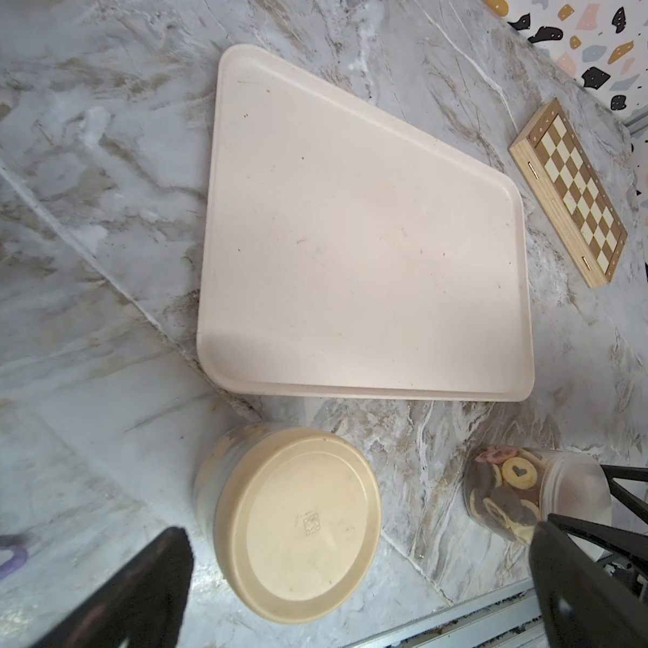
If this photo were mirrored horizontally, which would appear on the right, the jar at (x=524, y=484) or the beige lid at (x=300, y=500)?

the beige lid

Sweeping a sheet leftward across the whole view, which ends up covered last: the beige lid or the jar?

the beige lid

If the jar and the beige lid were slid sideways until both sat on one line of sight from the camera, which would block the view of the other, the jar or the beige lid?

the beige lid

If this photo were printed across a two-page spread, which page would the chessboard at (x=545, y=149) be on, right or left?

right

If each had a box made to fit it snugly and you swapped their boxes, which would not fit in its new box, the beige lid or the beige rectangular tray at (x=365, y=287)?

the beige rectangular tray

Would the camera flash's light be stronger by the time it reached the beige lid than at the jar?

yes

